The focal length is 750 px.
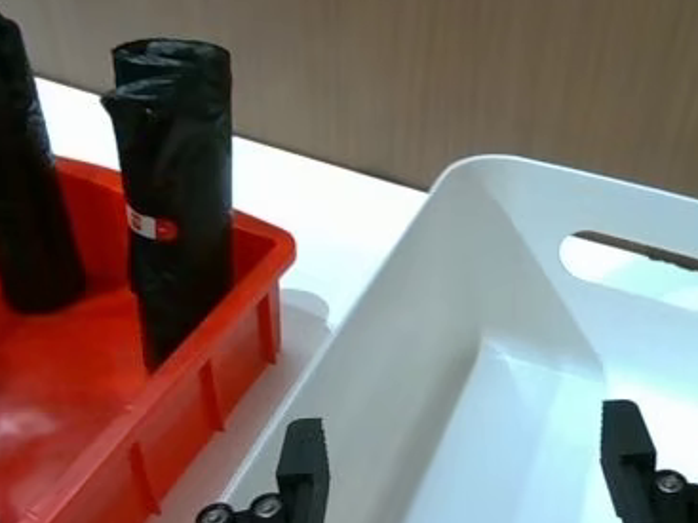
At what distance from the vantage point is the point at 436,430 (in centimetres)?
36.8

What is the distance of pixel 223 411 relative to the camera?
14.58 inches

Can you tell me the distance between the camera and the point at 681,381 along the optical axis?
36.2cm

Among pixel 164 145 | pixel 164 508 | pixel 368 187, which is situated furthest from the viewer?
pixel 368 187

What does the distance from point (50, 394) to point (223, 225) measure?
12.3 cm

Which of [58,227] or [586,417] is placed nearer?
[586,417]

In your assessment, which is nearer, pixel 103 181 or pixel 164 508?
pixel 164 508

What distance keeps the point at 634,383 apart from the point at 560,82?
0.177 m

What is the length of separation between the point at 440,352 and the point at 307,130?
0.229m

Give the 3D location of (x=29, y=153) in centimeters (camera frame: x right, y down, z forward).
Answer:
(-14.9, -5.2, 37.1)

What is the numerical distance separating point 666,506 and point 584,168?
1.123 feet

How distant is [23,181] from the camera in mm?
377

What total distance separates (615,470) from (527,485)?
20.3 cm

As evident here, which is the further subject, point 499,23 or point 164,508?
point 499,23

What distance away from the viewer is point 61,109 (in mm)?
598

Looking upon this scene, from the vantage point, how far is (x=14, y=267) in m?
0.405

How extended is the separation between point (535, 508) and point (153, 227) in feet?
0.683

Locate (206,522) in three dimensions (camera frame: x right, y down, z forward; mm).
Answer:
(-26, 48, 148)

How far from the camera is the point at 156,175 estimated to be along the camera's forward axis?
1.048 feet

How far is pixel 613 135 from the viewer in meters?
0.429

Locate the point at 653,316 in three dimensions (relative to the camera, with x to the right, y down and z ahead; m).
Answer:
(0.150, 0.028, 0.356)

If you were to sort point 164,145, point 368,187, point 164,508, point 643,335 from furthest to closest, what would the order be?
point 368,187 → point 643,335 → point 164,508 → point 164,145

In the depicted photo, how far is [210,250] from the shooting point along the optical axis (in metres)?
0.347
